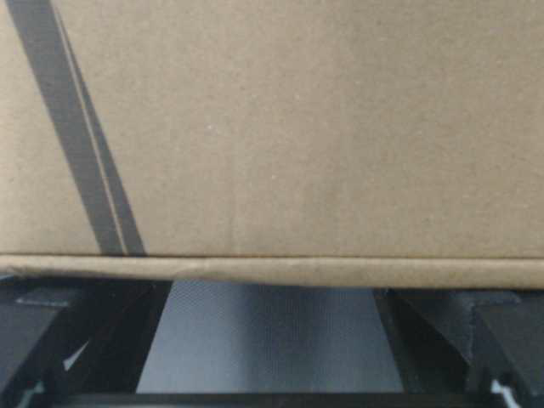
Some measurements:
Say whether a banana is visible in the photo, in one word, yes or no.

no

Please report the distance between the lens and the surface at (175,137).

About 9.1 cm from the camera.

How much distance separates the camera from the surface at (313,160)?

9.0 cm from the camera.

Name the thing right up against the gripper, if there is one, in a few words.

a brown cardboard surface

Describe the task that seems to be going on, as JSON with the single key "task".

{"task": "handling a cardboard box"}

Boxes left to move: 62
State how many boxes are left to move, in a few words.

62 boxes

